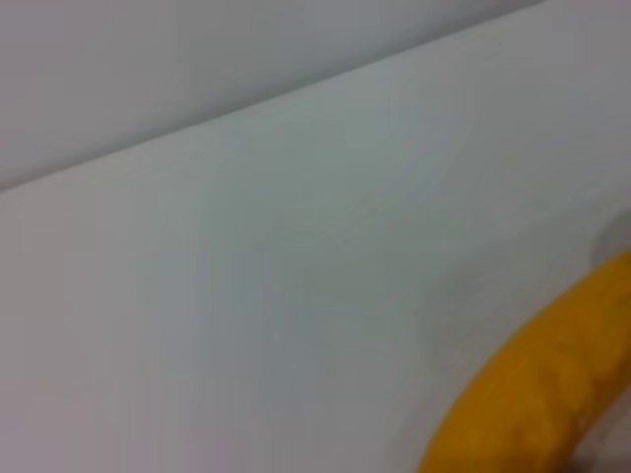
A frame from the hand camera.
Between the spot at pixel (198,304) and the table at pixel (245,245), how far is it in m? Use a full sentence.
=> The Euclidean distance from the table at pixel (245,245) to the spot at pixel (198,304) measures 0.046 m.
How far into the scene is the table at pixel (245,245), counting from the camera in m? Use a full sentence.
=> The range from the camera to the table at pixel (245,245) is 0.355 m.
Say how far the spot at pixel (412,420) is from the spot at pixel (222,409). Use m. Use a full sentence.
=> Going straight from the spot at pixel (412,420) to the spot at pixel (222,409) covers 0.090 m.
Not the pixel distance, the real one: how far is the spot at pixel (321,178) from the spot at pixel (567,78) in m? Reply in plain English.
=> Straight-line distance, the spot at pixel (321,178) to the spot at pixel (567,78): 0.162 m.
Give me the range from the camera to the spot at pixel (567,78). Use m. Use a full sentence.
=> The distance from the camera to the spot at pixel (567,78) is 0.371 m.
